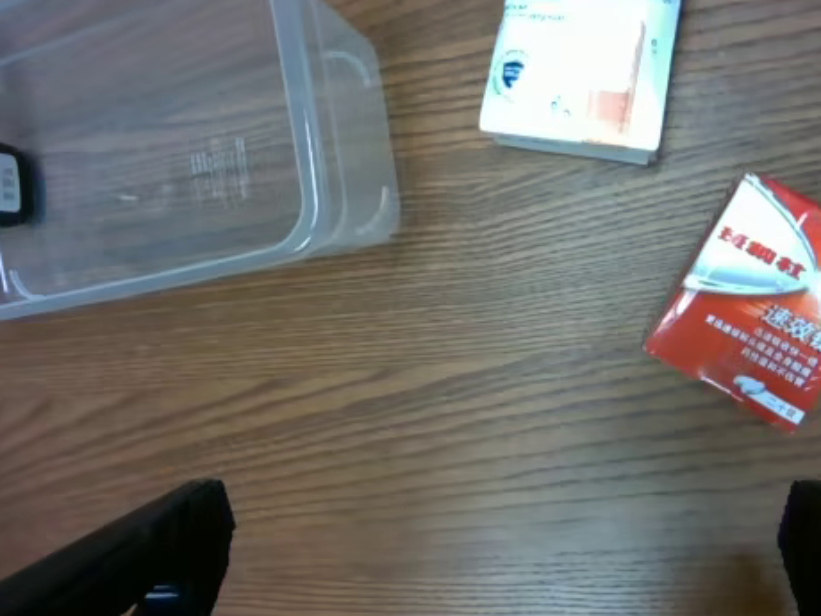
(1) Measured only along the gripper's pointing direction, how far away from the fingertips is the red packet?
A: 100 cm
B: 53 cm
C: 15 cm
D: 28 cm
Solution: C
(2) The red packet, relative to the gripper: left side or right side?
A: right
B: left
Solution: A
